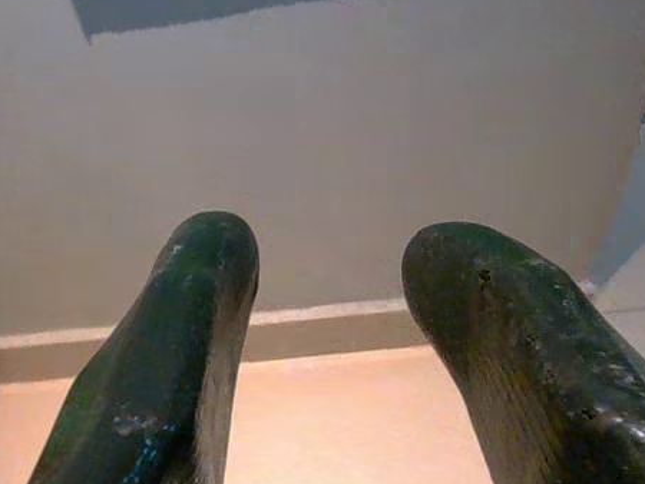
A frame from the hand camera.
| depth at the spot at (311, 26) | 57 cm. |
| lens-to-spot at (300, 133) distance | 66 cm. |
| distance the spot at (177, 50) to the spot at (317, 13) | 15 cm. |
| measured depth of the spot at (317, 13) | 56 cm. |
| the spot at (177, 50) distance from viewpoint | 57 cm. |
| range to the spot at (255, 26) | 56 cm. |
